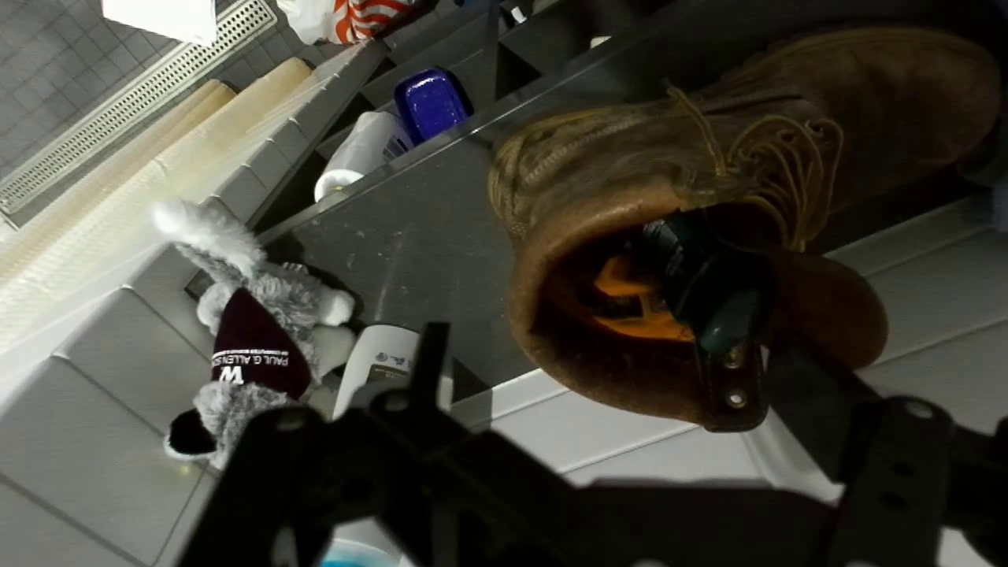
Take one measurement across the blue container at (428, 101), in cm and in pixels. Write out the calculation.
True size ≈ 6.9 cm
Edges: (401, 117), (456, 89)
Size in the image = √((456 − 401)² + (117 − 89)²) = 62 px
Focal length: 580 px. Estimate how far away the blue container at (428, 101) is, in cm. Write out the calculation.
Depth = focal length × true size ÷ size in the image = 580 × 6.9 ÷ 62 = 64.5 cm
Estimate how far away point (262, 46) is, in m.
1.187
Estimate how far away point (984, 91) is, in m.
0.311
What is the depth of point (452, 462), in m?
0.089
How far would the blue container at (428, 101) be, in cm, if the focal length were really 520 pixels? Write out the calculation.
Depth = focal length × true size ÷ size in the image = 520 × 6.9 ÷ 62 = 57.9 cm
